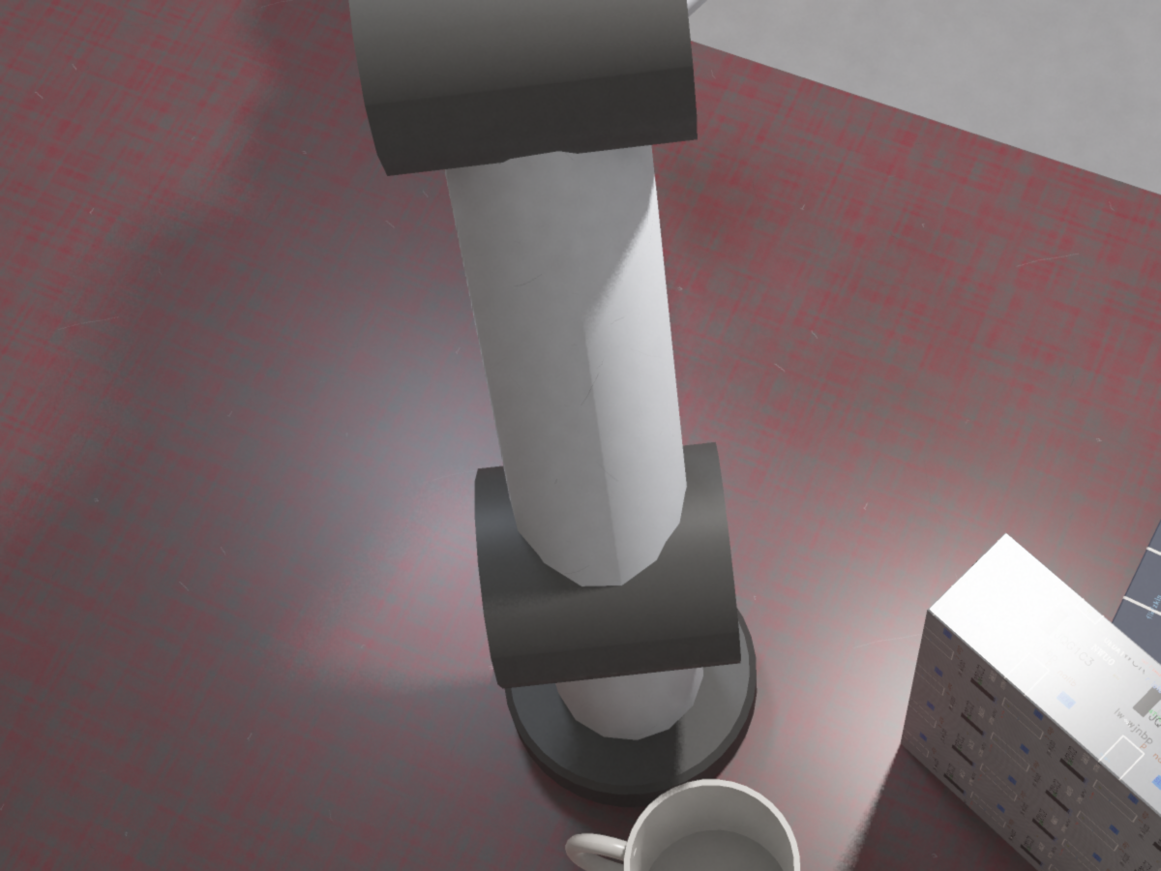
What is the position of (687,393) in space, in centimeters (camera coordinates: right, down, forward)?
(6.6, -2.6, 124.9)

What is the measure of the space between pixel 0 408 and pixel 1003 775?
0.667m

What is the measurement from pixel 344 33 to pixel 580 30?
70.9cm

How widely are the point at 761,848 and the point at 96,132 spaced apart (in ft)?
2.172

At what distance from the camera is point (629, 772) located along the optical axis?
111.3 cm

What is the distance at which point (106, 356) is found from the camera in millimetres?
1295

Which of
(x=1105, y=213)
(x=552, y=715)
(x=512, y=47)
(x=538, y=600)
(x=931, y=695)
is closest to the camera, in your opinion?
(x=512, y=47)

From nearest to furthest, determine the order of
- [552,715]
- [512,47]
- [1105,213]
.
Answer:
[512,47]
[552,715]
[1105,213]

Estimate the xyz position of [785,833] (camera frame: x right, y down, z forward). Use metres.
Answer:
(0.105, 0.205, 1.037)

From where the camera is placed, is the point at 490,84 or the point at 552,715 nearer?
the point at 490,84

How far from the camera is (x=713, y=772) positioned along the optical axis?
113.3 centimetres

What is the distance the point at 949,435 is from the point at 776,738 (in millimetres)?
218

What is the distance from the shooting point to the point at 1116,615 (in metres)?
1.126

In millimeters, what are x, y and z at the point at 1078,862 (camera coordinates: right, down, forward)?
(256, 220, 1038)

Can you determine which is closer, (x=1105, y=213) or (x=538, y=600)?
(x=538, y=600)

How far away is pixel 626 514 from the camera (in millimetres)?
912

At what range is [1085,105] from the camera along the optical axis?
89.83 inches

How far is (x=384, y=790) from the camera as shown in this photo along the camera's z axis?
1.157 m

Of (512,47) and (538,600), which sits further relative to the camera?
(538,600)

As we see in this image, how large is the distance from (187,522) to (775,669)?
372 mm

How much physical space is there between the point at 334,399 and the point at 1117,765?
22.20 inches

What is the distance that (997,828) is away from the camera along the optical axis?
1.109 m

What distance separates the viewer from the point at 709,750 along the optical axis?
1115mm
